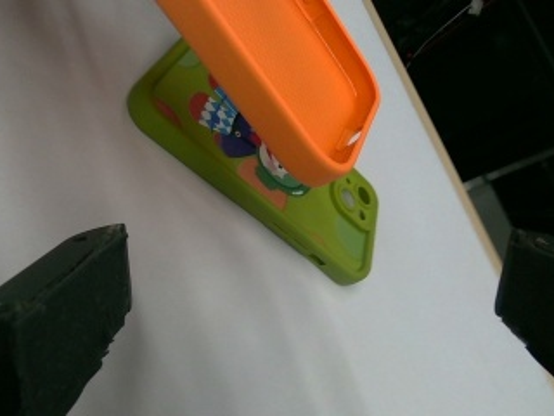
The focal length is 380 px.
So how far away from us is the green phone case located at 272,186 in this picture?
Looks like 7.3 inches.

What is the depth value of the surface at 220,354?
Somewhere near 5.8 inches.

Is it the surface at 175,326 or the surface at 464,382 that's closer to the camera?
The surface at 175,326.

How far back from the lens is the surface at 334,26?
5.7 inches or so.

Now determine: the surface at 257,39 or the surface at 120,45, which is farther from the camera?
Probably the surface at 120,45.

How far does the camera sit from the surface at 193,117?
The surface at 193,117 sits about 6.6 inches away.

